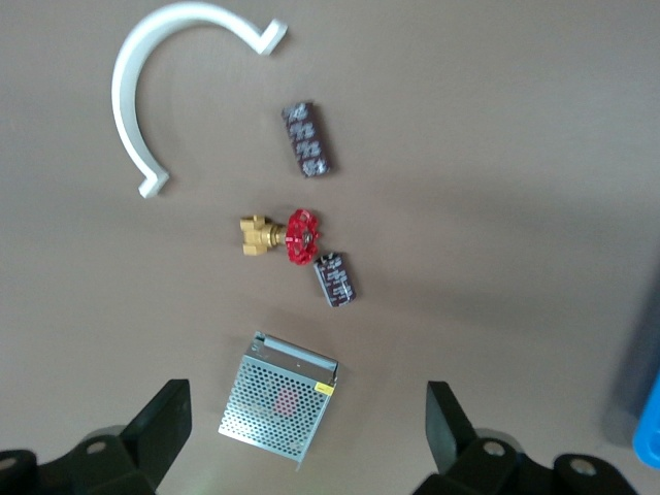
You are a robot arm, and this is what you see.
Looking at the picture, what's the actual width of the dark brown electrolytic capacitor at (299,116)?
1.0 inches
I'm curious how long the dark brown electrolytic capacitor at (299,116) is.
2.4 inches
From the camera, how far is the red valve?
14.1 inches
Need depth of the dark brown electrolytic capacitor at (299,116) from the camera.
13.3 inches
